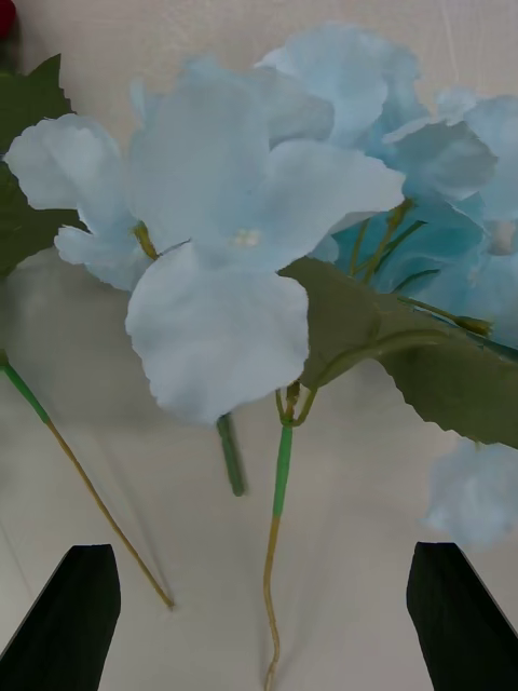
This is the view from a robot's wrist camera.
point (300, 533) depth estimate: 210 mm
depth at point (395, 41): 147 mm
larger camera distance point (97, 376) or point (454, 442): point (97, 376)
